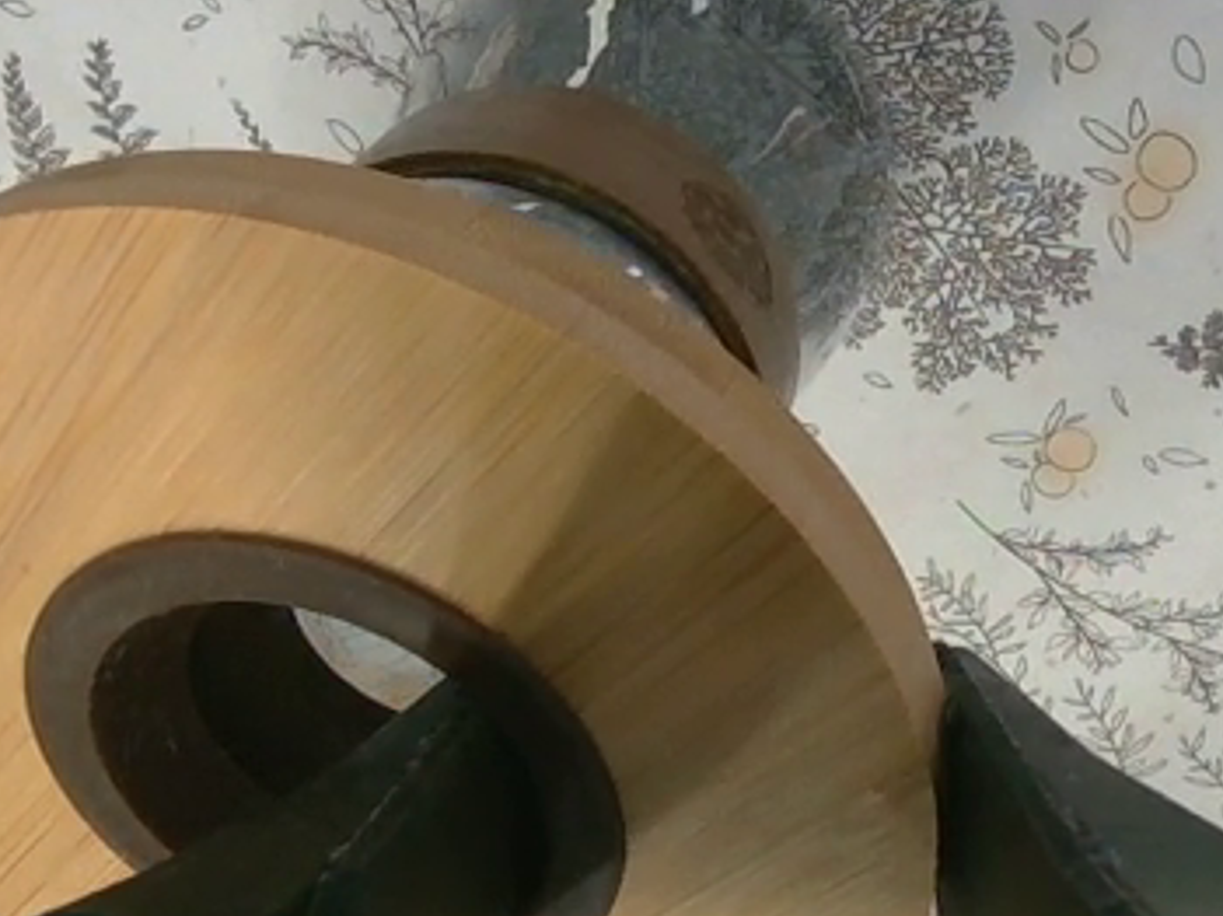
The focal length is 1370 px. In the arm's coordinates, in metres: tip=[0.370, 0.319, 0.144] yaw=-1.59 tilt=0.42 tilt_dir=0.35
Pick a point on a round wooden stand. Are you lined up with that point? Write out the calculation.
Round wooden stand: pixel (337, 365)
Going straight down, the gripper lands at: (717, 678)
Error right in the picture ≈ -0.026 m
Error up in the picture ≈ 0.046 m
Picture right, in the arm's axes = (cos(yaw), sin(yaw)) = (cos(-1.59), sin(-1.59)) = (-0.019, -1.000)
Picture up, in the arm's axes = (-sin(yaw), cos(yaw)) = (1.000, -0.019)
Move = error right × picture right + error up × picture up = -0.026 × (-0.019, -1.000) + 0.046 × (1.000, -0.019) = (0.046, 0.025) m
New position = tip + move = (0.370, 0.319) + (0.046, 0.025) = (0.416, 0.344) m
Distance to move = √(0.046² + 0.025²) = 0.052 m
Lined up (within 0.02 m)? 0.052 ≥ 0.02, so no
